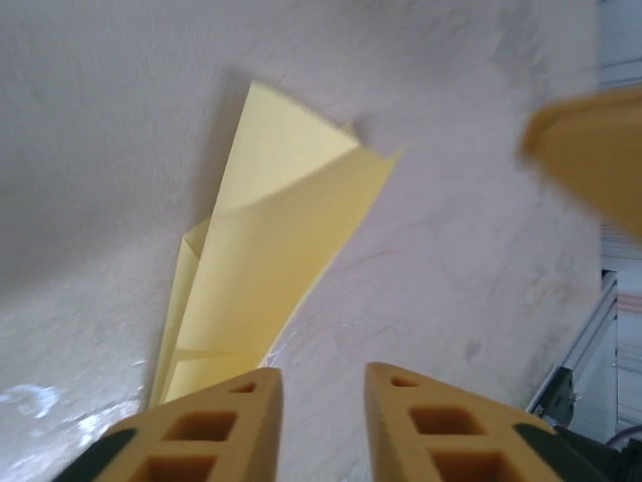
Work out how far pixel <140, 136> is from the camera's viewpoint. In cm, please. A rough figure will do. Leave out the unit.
13
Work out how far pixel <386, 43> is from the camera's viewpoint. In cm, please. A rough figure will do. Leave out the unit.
20
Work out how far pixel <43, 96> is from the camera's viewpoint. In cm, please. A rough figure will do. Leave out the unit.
11
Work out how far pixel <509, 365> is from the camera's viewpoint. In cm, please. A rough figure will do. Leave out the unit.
34
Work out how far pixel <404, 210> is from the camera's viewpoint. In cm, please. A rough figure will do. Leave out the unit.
23
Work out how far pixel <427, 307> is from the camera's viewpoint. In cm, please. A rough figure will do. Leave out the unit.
25
